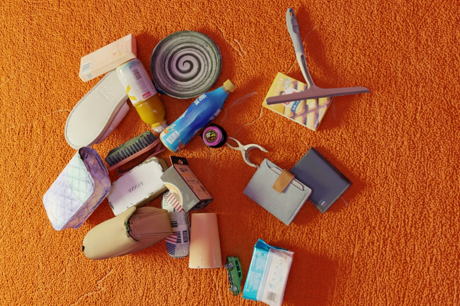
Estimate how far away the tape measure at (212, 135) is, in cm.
106.7
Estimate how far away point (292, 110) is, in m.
1.010
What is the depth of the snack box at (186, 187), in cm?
103.6
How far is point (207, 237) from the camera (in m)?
0.996
